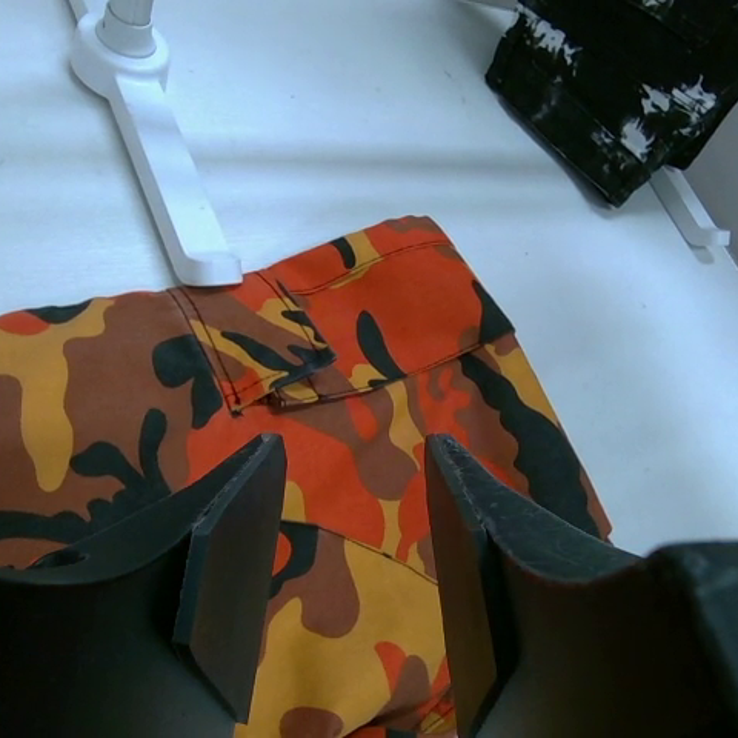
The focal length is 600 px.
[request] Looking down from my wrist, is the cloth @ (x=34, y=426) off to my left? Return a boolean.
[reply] True
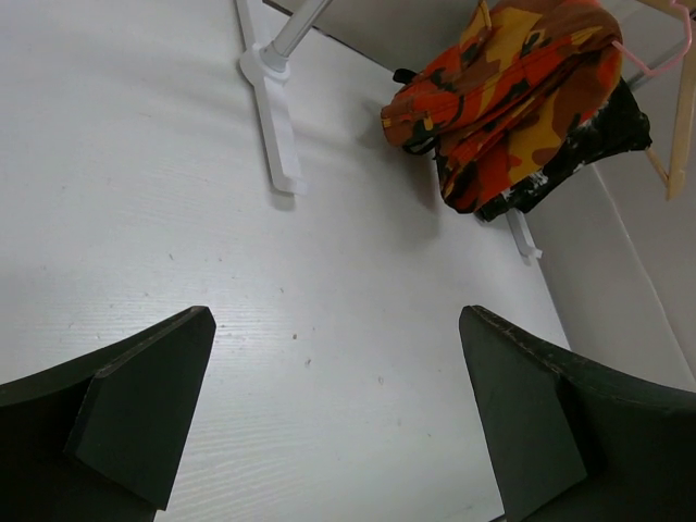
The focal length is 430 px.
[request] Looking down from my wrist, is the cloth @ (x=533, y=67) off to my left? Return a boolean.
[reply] False
